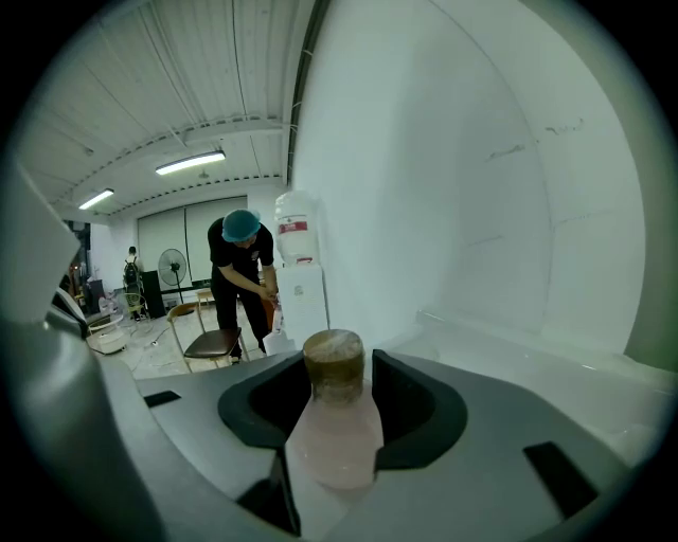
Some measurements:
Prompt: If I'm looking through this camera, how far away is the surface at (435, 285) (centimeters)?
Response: 23.3 cm.

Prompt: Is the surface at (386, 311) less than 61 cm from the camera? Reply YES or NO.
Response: YES.

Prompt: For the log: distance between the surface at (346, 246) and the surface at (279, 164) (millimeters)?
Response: 3544 mm.

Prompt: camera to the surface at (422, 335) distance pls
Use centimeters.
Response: 26.3 cm.

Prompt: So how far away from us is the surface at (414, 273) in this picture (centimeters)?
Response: 27.7 cm.

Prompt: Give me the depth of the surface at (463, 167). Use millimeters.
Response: 156 mm.

